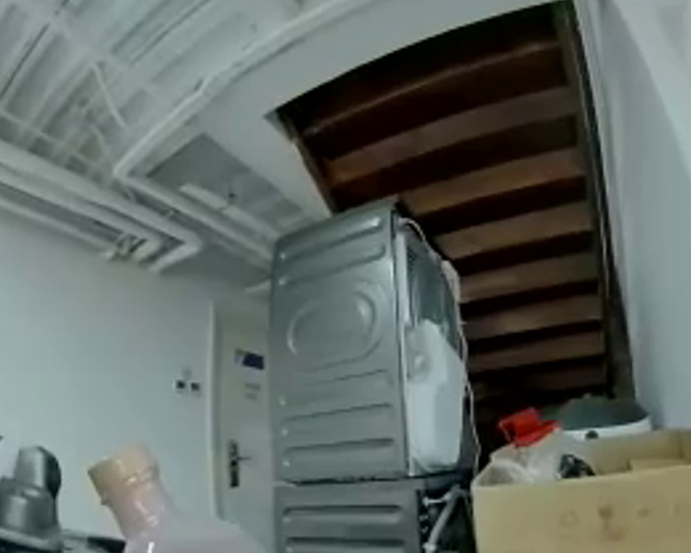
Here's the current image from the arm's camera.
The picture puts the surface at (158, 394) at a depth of 2.44 m.
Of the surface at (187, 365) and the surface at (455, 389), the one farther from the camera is the surface at (187, 365).
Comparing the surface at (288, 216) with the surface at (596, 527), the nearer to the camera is the surface at (596, 527).
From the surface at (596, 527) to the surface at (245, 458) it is 2.66 m.
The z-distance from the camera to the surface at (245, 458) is 2.68 m.
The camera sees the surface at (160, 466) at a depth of 2.26 m.
